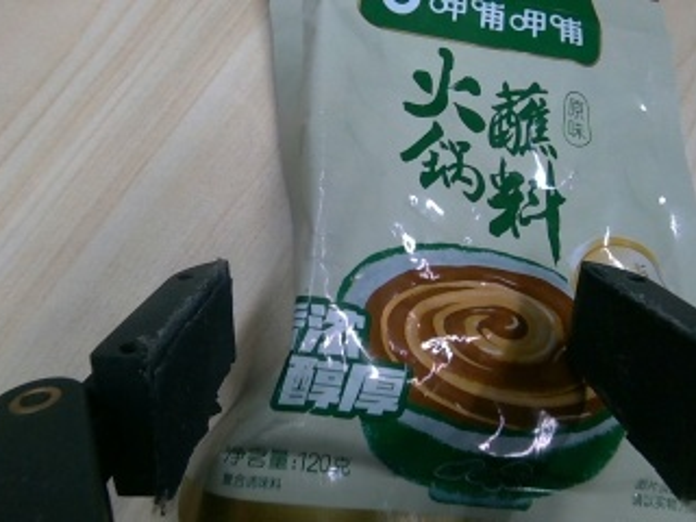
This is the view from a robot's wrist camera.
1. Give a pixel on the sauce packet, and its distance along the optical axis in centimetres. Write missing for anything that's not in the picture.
<477, 218>, 11.4 centimeters
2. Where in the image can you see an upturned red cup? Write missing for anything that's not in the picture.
missing
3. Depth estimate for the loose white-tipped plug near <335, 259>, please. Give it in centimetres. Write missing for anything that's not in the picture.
missing
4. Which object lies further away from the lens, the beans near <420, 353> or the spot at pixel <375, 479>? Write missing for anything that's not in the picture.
missing
